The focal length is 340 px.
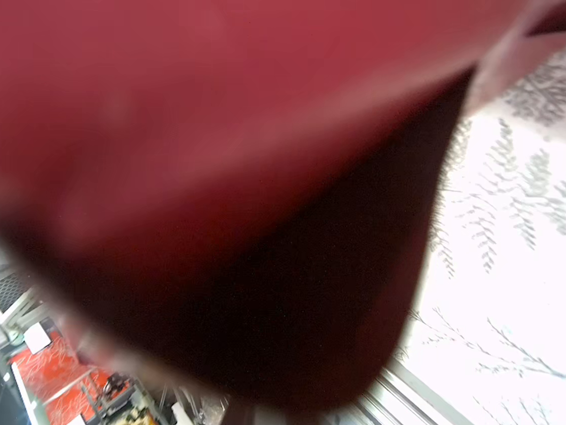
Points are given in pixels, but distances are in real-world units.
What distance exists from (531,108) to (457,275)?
7.4 cm

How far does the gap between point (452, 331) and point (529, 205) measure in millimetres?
78

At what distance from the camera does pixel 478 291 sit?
0.155 m

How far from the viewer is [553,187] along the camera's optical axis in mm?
117

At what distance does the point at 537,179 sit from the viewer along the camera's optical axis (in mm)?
120

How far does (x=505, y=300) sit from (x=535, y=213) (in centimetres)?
4.1

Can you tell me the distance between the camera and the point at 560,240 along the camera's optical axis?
0.403 ft

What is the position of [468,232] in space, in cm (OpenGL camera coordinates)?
(7.8, -0.8, -14.6)

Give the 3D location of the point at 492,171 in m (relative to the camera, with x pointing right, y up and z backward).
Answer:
(0.078, 0.014, -0.129)

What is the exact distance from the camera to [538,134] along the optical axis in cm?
11.4

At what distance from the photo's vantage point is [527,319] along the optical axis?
144 millimetres

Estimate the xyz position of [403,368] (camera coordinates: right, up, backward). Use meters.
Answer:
(0.075, -0.091, -0.217)

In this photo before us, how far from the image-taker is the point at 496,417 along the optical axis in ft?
0.586

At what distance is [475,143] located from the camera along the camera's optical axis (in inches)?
5.07

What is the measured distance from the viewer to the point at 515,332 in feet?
0.494
